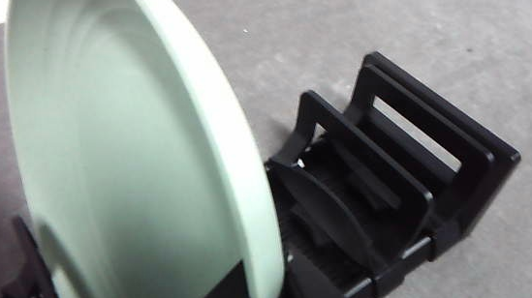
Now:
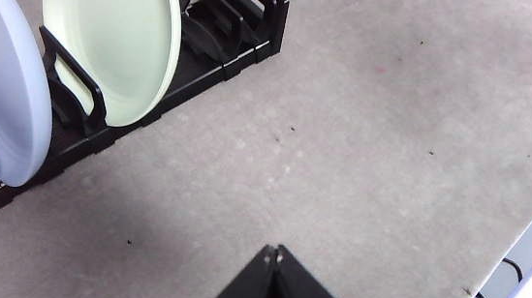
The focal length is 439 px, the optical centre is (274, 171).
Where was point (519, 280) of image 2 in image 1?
out of view
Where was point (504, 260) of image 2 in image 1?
out of view
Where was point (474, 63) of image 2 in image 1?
out of view
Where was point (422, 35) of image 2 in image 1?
out of view
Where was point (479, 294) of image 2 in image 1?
out of view
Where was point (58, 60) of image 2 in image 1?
[51, 273]
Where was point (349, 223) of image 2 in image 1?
out of view
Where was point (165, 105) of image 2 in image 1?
out of view
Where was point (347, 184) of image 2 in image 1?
out of view
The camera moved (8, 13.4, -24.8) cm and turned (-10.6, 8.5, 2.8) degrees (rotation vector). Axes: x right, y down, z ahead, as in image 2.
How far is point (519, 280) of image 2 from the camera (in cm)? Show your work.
Same point in image 1: out of view, so can't triangulate
Estimated depth ≈ 45.6 cm
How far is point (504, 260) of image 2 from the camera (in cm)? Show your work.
Same point in image 1: out of view, so can't triangulate
Estimated depth ≈ 45.8 cm
